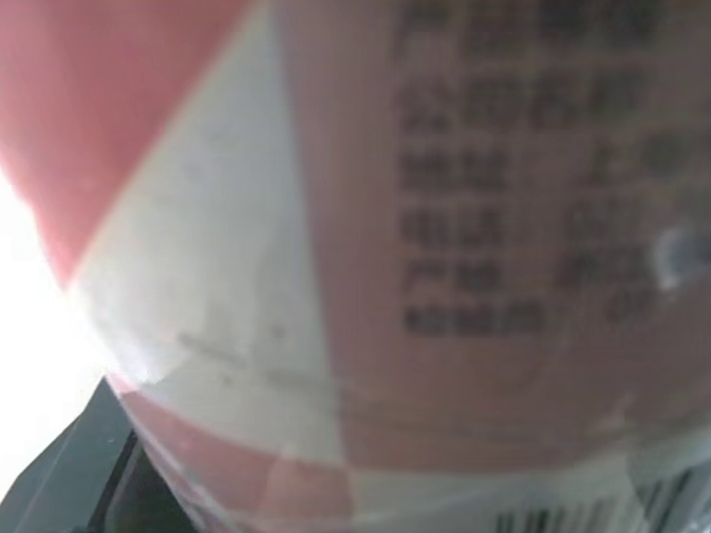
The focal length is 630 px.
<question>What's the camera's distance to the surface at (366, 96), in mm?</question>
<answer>36 mm</answer>
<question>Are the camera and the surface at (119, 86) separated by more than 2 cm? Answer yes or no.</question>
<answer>yes</answer>
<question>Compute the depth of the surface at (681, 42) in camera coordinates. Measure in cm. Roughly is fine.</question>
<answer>3 cm</answer>
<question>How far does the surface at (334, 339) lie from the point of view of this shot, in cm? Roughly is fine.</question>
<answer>4 cm</answer>
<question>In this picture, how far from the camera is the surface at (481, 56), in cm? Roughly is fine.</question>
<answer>3 cm</answer>
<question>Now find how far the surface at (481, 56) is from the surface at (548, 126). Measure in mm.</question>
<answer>6 mm</answer>
